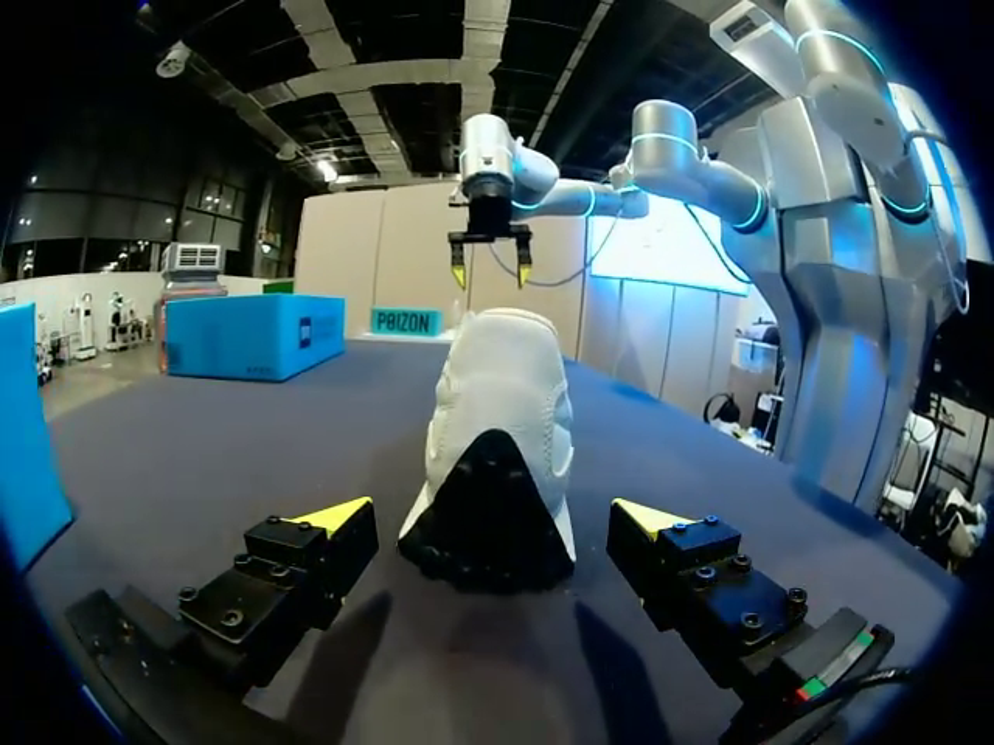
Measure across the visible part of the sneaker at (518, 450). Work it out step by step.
True size ~ 6.4 cm
Edges: (426, 450), (572, 450)
Size in the image = 572 - 426 = 146 px
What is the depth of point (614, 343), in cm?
230.4
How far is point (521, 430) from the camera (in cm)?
12.3
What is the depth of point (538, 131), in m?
4.275
